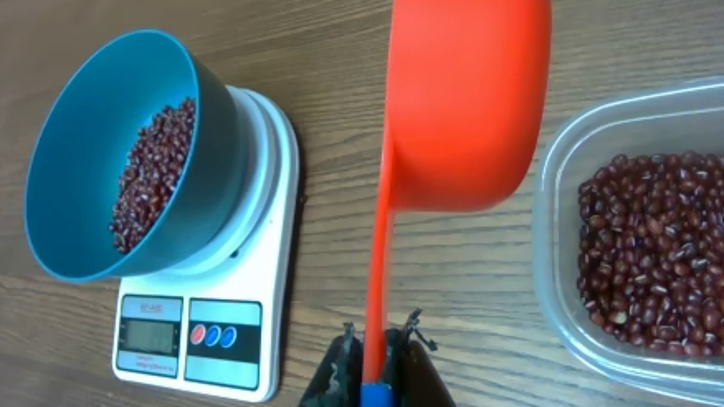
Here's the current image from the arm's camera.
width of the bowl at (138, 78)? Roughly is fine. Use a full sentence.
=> The bowl at (138, 78) is roughly 6 in across.
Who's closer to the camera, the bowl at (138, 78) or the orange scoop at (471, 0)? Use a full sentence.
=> Looking at the bowl at (138, 78) and the orange scoop at (471, 0), the camera sits closer to the orange scoop.
